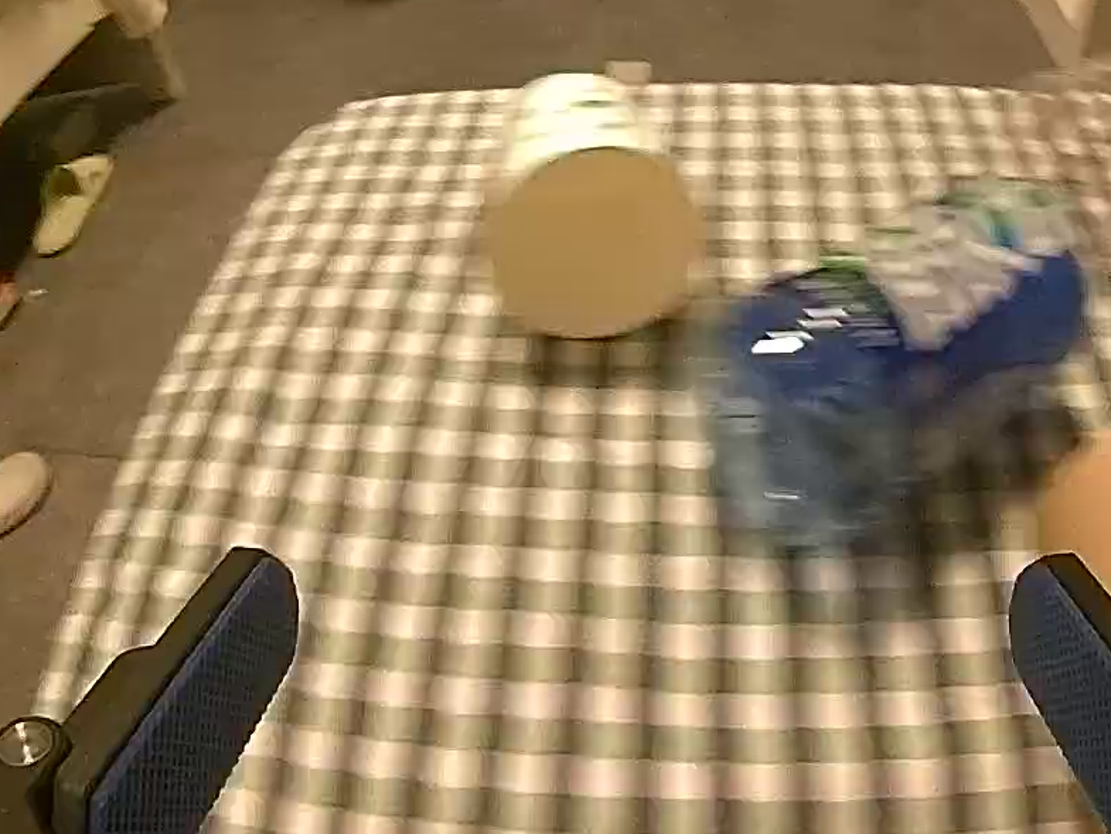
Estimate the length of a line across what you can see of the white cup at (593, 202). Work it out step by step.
Actual size ≈ 6.6 cm
Opposite edges: (485, 255), (677, 162)
Size in the image = √((677 − 485)² + (255 − 162)²) = 213 px
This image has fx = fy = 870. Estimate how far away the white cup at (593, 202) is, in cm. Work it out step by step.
Distance = focal length × actual size ÷ size in the image = 870 × 6.6 ÷ 213 = 27.0 cm
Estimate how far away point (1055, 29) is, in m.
1.376
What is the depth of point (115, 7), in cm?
125.5
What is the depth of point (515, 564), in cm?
23.3
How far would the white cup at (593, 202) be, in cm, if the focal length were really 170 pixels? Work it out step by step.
Distance = focal length × actual size ÷ size in the image = 170 × 6.6 ÷ 213 = 5.3 cm
